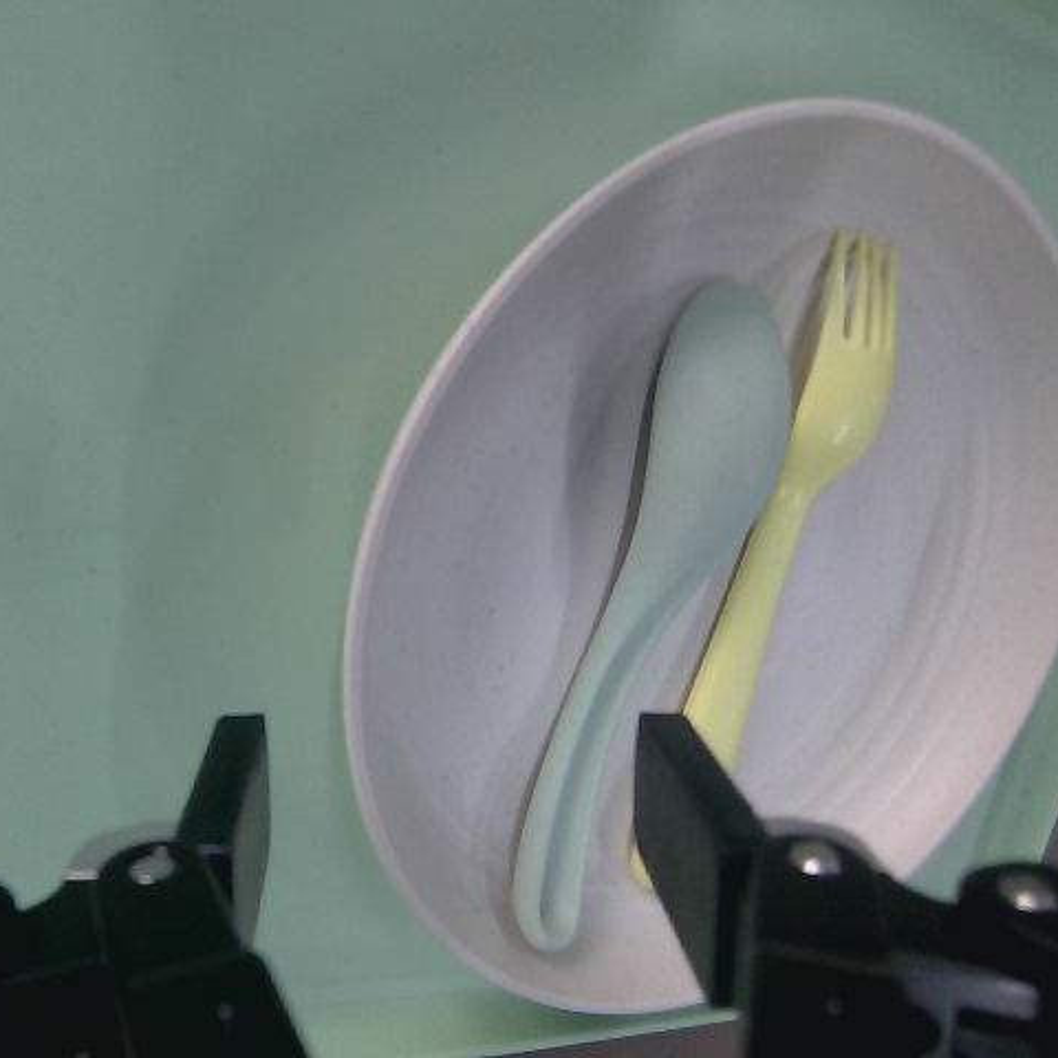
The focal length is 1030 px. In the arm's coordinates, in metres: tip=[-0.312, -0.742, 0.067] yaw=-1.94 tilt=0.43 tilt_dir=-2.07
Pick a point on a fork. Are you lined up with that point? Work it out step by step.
Fork: at (779, 532)
Where the gripper would land: (357, 681)
Gap right in the picture ≈ 0.103 m
Gap up in the picture ≈ 0.016 m
Picture right, in the arm's axes = (cos(yaw), sin(yaw)) = (cos(-1.94), sin(-1.94)) = (-0.361, -0.933)
Picture up, in the arm's axes = (-sin(yaw), cos(yaw)) = (0.933, -0.361)
Move = gap right · picture right + gap up · picture up = 0.103 · (-0.361, -0.933) + 0.016 · (0.933, -0.361) = (-0.022, -0.102) m
New position = tip + move = (-0.312, -0.742) + (-0.022, -0.102) = (-0.334, -0.844) m
Distance to move = √((-0.022)² + (-0.102)²) = 0.104 m
Lined up (within 0.02 m)? 0.104 ≥ 0.02, so no
